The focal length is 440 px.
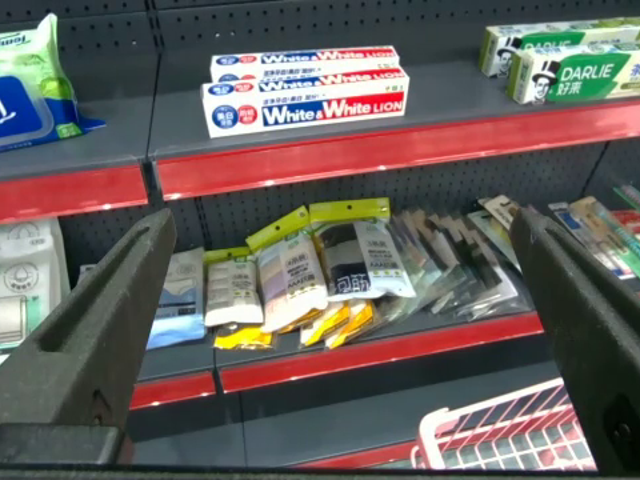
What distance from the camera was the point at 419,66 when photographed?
1.857 feet

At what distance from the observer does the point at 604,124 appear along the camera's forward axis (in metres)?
0.494

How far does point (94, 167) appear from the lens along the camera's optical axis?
410 mm

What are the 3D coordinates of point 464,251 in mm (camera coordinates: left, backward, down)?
(-266, -828, 21)

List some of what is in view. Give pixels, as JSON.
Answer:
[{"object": "pink wire cart", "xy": [508, 427]}]

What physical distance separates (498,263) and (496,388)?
39.5cm

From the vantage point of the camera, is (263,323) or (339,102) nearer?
(339,102)

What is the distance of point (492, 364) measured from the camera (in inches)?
42.20

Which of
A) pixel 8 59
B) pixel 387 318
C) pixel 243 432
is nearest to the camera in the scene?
pixel 8 59

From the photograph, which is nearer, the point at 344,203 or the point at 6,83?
the point at 6,83

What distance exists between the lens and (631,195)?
100.7 cm

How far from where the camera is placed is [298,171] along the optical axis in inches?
17.40

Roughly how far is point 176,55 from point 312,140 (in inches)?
12.08

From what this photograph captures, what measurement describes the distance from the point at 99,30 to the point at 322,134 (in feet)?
1.242

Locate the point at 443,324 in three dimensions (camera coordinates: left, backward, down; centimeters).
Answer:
(-20.1, -73.4, 13.9)

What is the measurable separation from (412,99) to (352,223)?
333 mm

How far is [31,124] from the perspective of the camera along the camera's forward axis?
1.380ft

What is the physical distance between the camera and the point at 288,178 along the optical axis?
1.443 ft
